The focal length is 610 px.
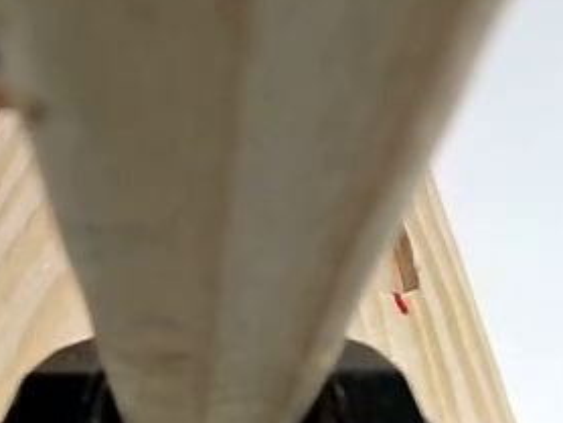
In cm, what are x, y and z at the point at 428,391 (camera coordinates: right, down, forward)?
(3.5, 4.3, 14.8)

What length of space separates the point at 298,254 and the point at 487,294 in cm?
13.9

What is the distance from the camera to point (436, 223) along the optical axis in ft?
0.62

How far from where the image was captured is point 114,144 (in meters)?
0.04

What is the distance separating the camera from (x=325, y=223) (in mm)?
49

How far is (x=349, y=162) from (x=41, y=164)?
0.02 metres

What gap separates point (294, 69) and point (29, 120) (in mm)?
18

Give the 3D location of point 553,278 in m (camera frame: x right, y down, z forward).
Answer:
(0.075, 0.019, 0.180)

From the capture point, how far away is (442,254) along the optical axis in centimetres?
18.1

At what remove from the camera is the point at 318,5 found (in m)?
0.04

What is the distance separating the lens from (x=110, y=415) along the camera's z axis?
68 millimetres

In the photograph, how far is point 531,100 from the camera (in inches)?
9.60

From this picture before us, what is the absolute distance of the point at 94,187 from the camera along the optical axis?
1.74 inches

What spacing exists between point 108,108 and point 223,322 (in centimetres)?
2.5

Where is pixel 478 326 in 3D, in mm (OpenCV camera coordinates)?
(51, 30, 162)

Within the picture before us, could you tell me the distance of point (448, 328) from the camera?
0.16 metres
